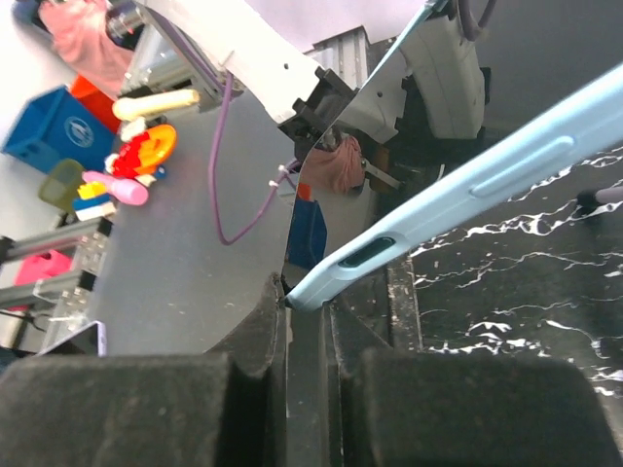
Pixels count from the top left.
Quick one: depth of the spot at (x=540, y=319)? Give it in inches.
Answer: 13.8
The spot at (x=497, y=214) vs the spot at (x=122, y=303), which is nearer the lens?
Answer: spot at (x=497, y=214)
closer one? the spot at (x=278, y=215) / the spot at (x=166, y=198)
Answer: spot at (x=278, y=215)
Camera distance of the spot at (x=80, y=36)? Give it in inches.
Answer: 42.6
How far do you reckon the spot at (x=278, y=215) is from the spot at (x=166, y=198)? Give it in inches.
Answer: 10.0
